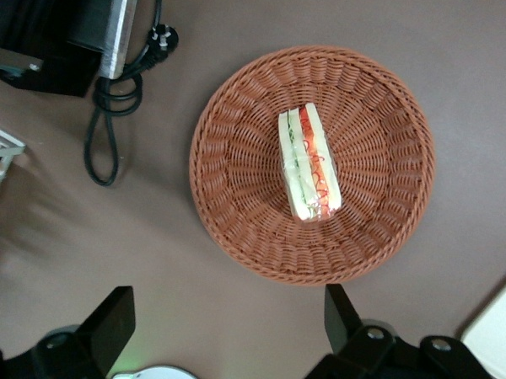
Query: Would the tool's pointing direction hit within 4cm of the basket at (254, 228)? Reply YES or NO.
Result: NO
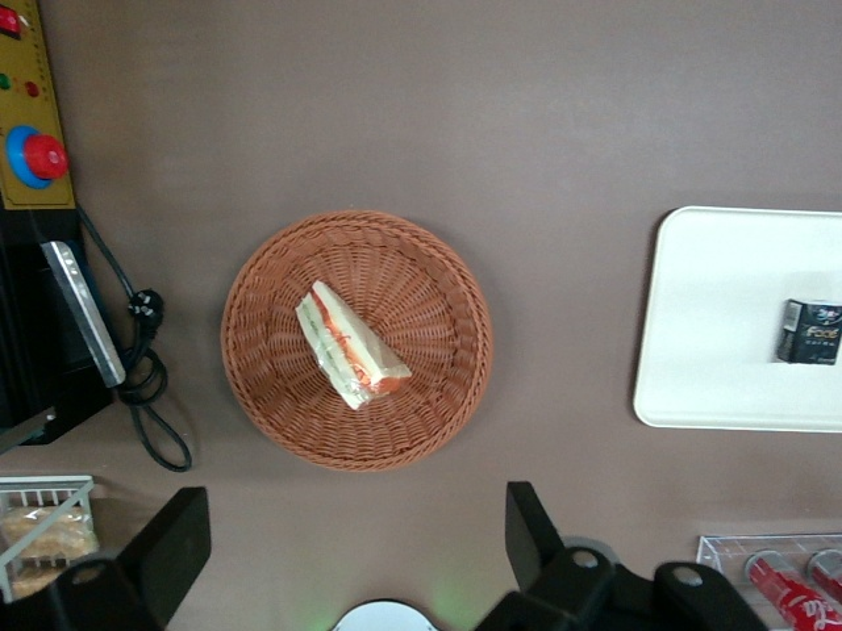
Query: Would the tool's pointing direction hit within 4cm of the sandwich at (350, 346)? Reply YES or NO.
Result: NO
